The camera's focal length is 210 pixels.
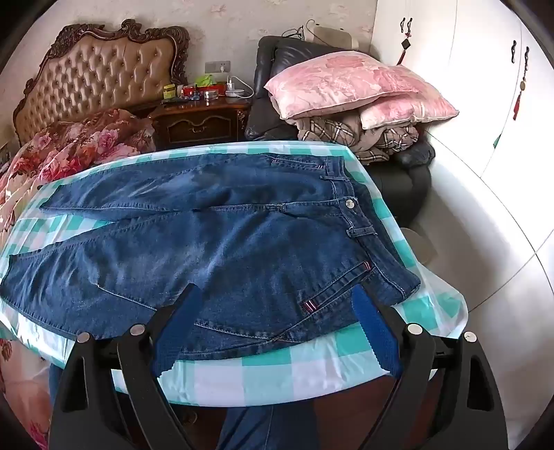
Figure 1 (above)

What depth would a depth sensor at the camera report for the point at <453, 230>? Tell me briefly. Approximately 0.743m.
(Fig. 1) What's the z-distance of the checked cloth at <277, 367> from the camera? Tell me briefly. About 0.204m from the camera.
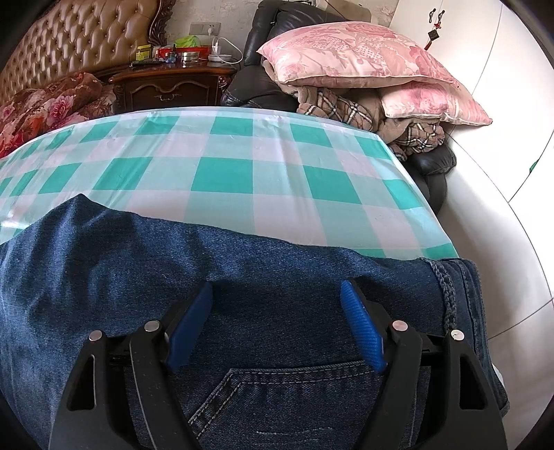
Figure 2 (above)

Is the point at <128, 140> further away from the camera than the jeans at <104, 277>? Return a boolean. true
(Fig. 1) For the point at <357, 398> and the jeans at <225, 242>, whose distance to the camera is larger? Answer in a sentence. The jeans at <225, 242> sit farther back.
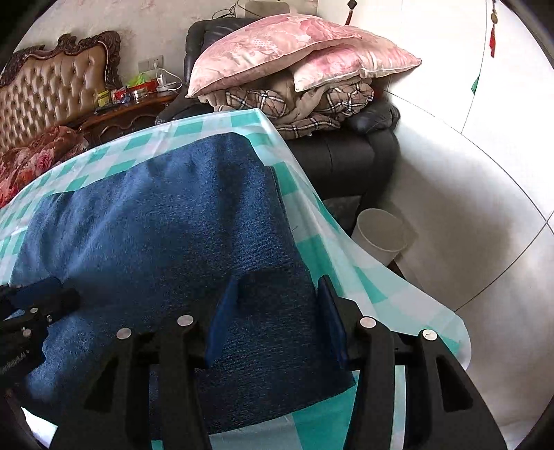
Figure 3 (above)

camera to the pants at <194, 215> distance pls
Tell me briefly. Roughly 0.130m from the viewpoint.
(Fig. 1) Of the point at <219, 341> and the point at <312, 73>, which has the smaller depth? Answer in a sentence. The point at <219, 341> sits closer.
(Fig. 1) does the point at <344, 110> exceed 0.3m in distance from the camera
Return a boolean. true
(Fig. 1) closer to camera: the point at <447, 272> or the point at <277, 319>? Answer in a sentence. That's the point at <277, 319>.
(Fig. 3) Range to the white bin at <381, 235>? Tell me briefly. 0.795m or so.
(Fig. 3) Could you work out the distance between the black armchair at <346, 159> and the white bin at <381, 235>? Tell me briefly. Approximately 0.348m.
